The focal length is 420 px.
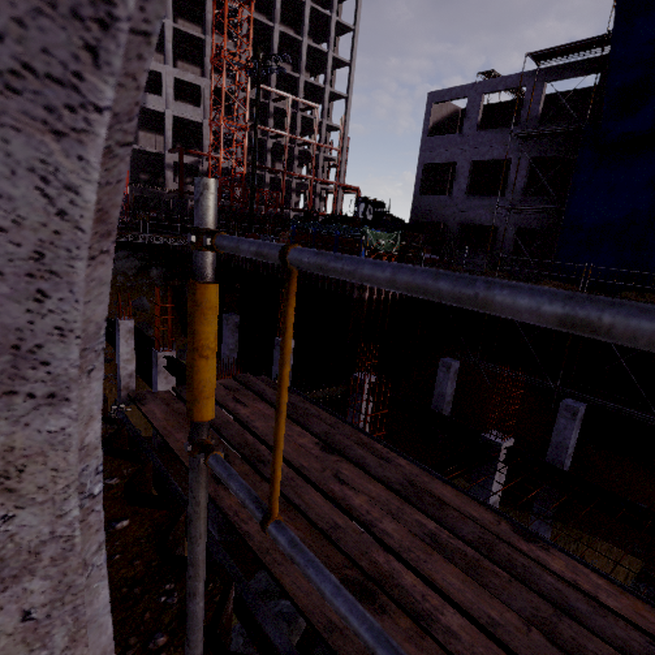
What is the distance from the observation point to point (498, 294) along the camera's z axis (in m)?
0.39

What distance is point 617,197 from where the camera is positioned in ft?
64.8

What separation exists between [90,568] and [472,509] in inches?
87.5

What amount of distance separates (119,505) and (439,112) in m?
34.8

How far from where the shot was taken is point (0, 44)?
26 cm

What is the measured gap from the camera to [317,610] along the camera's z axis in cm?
163

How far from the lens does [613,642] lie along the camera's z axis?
1.59 metres

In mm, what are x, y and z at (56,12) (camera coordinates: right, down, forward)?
(-153, -178, 251)

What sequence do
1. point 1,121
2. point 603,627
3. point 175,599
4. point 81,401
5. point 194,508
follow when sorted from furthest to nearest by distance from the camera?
1. point 603,627
2. point 175,599
3. point 194,508
4. point 81,401
5. point 1,121

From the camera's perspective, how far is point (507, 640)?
156cm

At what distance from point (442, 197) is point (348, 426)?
29.2 meters

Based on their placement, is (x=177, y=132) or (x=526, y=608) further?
(x=177, y=132)

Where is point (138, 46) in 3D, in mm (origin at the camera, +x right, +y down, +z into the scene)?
(-149, -222, 347)

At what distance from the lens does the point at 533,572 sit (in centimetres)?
193

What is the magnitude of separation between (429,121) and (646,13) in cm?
1355

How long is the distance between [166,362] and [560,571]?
47.2ft

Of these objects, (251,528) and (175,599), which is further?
(251,528)

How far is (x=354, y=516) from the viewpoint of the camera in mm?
2213

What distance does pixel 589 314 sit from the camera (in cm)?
32

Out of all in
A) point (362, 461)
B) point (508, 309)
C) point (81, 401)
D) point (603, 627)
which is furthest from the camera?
point (362, 461)

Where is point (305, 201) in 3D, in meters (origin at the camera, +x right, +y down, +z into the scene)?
(-3.31, -19.74, 66.68)

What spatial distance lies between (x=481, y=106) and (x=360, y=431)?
2971 centimetres

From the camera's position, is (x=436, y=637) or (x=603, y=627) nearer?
(x=436, y=637)
